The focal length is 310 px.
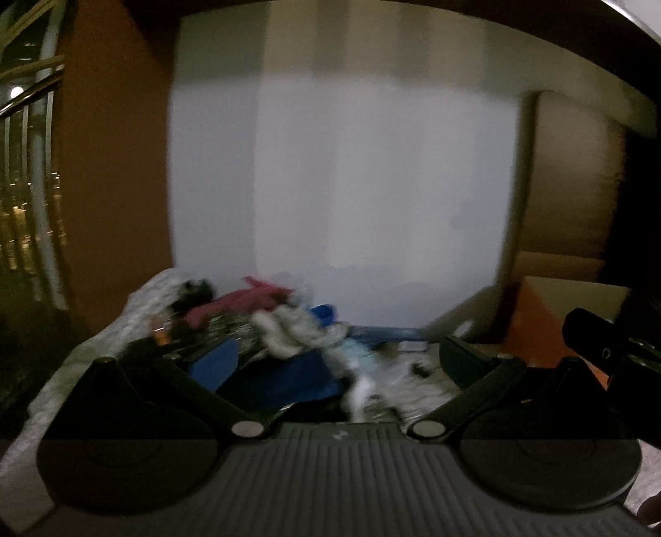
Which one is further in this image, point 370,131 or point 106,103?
point 370,131

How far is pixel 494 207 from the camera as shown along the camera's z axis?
0.334 meters

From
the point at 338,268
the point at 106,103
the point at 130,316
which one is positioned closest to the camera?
the point at 106,103

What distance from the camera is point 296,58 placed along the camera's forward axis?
28.7cm

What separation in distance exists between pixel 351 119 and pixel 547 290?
0.315 metres

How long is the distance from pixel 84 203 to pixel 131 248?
9.0cm

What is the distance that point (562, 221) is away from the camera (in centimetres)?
32.5

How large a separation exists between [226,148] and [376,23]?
234 millimetres

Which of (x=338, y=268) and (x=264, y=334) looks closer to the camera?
(x=264, y=334)

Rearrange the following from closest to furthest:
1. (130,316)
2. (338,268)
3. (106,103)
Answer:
1. (106,103)
2. (130,316)
3. (338,268)

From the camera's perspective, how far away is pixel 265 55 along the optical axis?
0.286 meters

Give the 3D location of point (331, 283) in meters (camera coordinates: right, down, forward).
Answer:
(-0.011, 0.020, 0.379)

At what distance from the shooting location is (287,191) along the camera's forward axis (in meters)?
0.341

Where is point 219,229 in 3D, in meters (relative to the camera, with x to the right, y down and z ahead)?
(-0.152, -0.048, 0.360)

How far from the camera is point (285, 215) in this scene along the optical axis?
351mm

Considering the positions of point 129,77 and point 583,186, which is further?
point 583,186

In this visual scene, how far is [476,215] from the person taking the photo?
0.339 m

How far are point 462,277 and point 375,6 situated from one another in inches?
14.05

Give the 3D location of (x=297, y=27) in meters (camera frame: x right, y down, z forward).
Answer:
(-0.051, -0.282, 0.273)

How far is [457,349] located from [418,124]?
28.0 cm

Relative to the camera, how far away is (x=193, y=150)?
32.6 cm

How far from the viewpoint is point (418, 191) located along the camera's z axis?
0.334 metres

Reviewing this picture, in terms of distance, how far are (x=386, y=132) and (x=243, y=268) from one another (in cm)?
24.1
